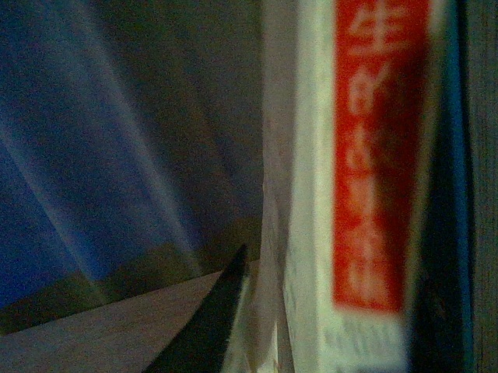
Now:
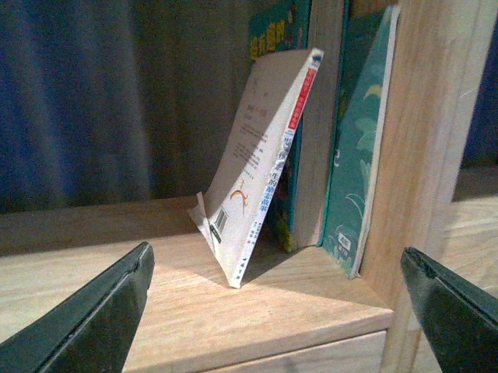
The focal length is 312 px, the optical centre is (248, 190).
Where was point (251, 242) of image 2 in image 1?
out of view
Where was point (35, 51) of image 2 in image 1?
out of view
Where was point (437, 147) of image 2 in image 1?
out of view
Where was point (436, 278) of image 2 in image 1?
on the gripper
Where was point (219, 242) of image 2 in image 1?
out of view
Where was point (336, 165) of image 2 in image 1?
out of view
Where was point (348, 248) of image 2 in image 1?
out of view
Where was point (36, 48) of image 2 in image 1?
out of view
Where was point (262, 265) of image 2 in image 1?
out of view
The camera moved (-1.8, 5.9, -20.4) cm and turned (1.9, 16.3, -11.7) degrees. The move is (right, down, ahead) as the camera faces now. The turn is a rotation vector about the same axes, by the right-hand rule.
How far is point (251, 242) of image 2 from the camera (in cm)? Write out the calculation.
In image 1: out of view, so can't triangulate
Depth ≈ 26.2 cm
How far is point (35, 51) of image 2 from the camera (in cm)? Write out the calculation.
In image 1: out of view, so can't triangulate
Depth ≈ 42.6 cm
